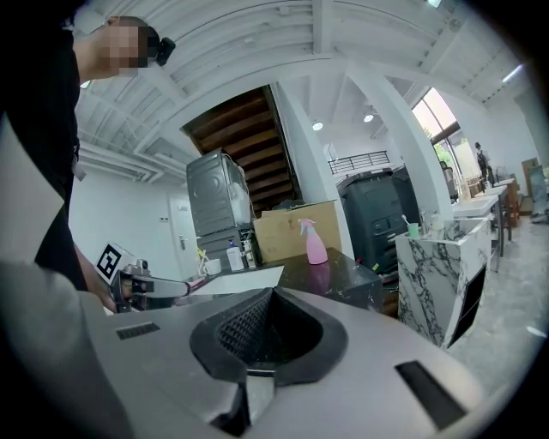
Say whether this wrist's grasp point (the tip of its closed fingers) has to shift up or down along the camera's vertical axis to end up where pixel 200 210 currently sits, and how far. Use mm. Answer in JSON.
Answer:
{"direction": "up", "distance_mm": 167}

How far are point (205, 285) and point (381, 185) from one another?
153.1 centimetres

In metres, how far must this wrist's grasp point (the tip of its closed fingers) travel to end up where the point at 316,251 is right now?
0.460

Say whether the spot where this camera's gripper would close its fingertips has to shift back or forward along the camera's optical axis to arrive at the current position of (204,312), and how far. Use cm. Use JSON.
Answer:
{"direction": "back", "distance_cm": 4.3}

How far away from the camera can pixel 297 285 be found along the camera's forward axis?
1.246 ft

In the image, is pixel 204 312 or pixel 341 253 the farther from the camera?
pixel 341 253

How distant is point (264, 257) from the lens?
0.829 m

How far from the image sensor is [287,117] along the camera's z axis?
4.522ft

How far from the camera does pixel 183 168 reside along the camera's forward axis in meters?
2.044

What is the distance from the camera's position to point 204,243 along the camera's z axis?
1183mm

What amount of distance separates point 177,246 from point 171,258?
0.976 feet

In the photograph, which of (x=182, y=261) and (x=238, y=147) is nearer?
(x=238, y=147)

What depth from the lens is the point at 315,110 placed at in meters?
3.964

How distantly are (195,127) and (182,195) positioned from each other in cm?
181.9

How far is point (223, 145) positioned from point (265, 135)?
2.208ft

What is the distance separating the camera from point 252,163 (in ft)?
6.700

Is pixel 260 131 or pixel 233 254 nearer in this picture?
pixel 233 254

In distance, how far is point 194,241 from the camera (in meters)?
2.805

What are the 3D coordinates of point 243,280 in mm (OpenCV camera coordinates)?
(-153, 287, 589)

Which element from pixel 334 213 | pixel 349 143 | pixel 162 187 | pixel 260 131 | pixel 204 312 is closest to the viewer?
pixel 204 312

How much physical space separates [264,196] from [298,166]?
0.944 metres

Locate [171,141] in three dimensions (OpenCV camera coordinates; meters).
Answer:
(-1.491, -1.167, 1.391)

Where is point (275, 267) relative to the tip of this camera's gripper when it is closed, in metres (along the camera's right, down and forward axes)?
(0.013, 0.196, 0.570)

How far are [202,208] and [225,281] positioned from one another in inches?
33.48

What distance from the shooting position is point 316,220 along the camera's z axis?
0.747m

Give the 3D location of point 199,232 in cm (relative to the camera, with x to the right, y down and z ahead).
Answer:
(-75.4, 10.9, 119.2)

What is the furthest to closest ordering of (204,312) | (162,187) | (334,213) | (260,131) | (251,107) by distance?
(162,187), (260,131), (251,107), (334,213), (204,312)
